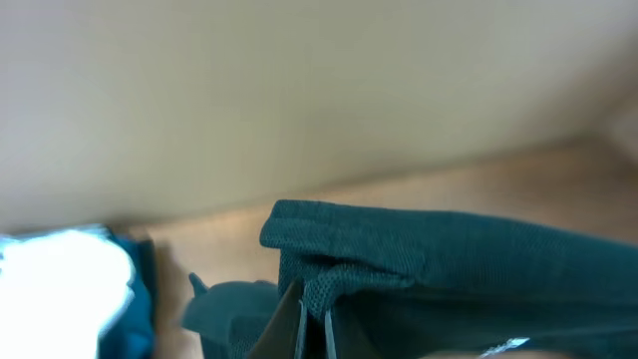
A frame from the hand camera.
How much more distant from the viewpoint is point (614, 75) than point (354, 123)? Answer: about 11.9 cm
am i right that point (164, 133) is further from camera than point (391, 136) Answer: no
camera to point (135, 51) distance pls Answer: about 30.3 cm
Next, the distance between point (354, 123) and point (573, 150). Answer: about 63.2 cm
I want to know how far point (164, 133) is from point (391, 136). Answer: about 33.9 cm
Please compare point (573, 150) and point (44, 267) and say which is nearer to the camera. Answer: point (44, 267)
